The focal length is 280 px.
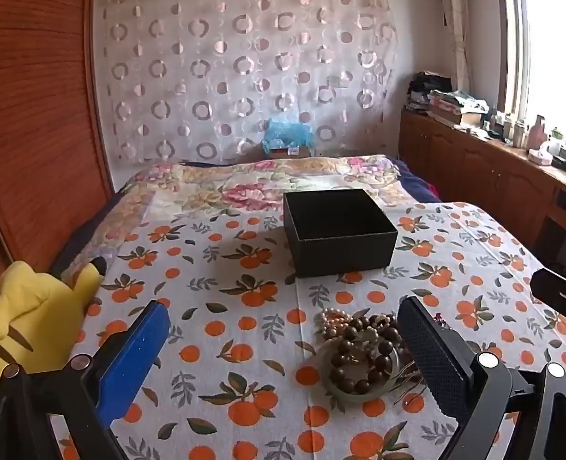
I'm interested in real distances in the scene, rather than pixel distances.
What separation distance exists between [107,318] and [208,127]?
198.7 cm

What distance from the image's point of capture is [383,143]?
2226 mm

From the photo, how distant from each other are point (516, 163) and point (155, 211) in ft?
5.709

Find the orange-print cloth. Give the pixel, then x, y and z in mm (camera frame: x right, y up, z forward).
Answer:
(237, 415), at (-38, -158, 201)

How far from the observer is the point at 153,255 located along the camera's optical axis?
0.387 m

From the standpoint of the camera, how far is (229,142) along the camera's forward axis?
2.112 metres

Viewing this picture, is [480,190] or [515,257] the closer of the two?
[515,257]

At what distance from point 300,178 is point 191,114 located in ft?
3.750

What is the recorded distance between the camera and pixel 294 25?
5.541 ft

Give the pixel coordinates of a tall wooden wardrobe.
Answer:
[29, 91]

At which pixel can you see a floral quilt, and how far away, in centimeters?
(261, 180), 136.6 centimeters

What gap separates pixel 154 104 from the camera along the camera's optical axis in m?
1.853

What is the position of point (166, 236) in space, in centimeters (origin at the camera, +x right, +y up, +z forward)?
(-18.7, -1.1, 43.1)

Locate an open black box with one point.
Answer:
(339, 230)

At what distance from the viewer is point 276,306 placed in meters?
0.311

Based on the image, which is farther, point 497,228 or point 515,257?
point 497,228

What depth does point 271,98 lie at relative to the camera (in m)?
1.994

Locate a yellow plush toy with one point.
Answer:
[29, 322]

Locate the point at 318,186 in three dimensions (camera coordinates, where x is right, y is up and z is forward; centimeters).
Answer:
(16.5, 19.8, 129.3)

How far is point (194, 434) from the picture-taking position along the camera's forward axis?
0.182 meters

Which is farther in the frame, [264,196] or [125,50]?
[125,50]

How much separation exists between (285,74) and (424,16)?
135.8 cm
